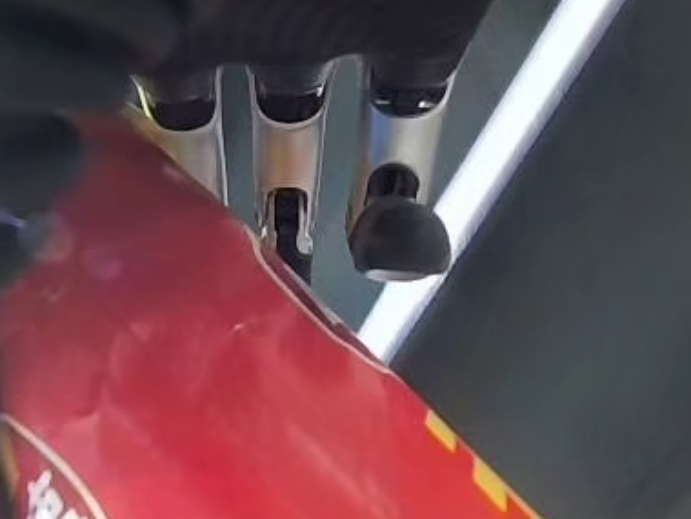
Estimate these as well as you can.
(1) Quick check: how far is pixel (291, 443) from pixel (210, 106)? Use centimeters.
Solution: 8.3 cm.
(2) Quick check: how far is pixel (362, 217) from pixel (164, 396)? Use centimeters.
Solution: 7.1 cm.
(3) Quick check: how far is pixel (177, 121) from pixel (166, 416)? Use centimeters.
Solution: 7.3 cm.
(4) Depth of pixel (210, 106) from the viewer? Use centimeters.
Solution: 13.3 cm.
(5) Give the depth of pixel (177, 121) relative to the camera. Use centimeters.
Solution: 12.8 cm.
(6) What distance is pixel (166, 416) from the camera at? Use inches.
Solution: 3.2 in.
